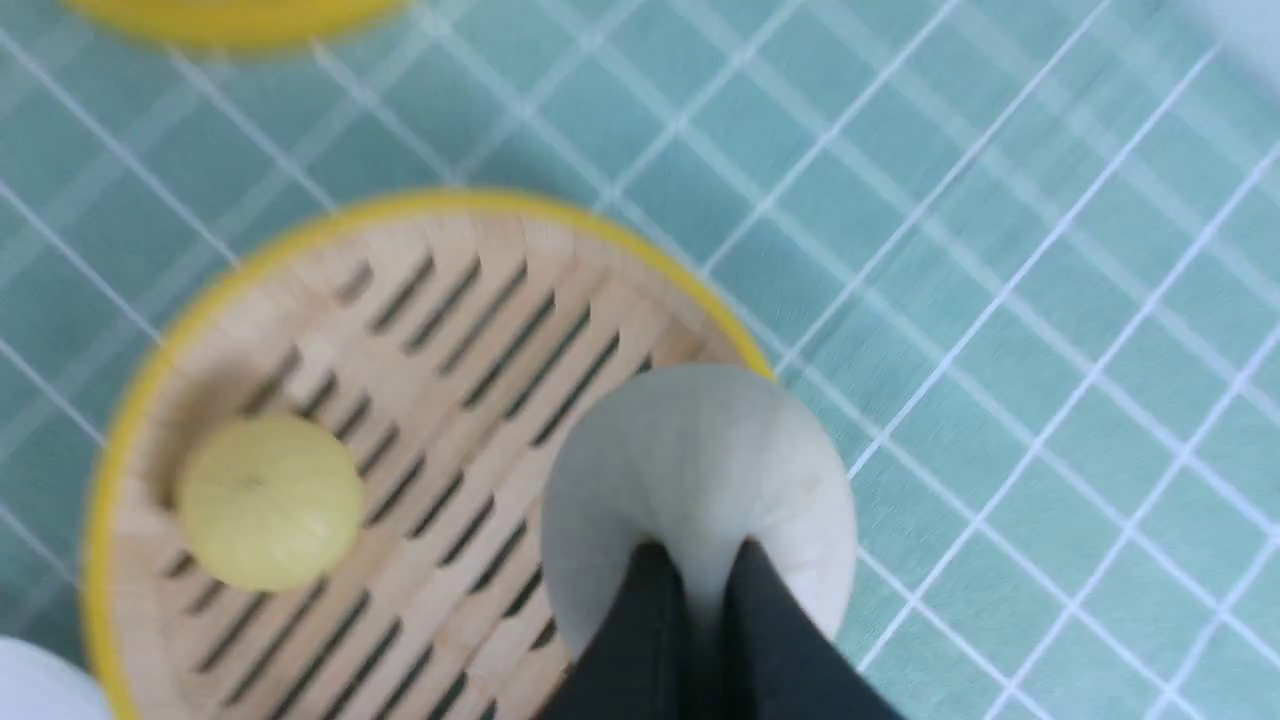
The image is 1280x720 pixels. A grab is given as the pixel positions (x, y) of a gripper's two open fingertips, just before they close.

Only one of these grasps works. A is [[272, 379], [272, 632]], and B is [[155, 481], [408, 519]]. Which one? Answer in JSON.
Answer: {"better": "A", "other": "blocked"}

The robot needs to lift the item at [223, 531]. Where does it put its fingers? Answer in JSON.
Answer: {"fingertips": [[264, 621], [300, 389]]}

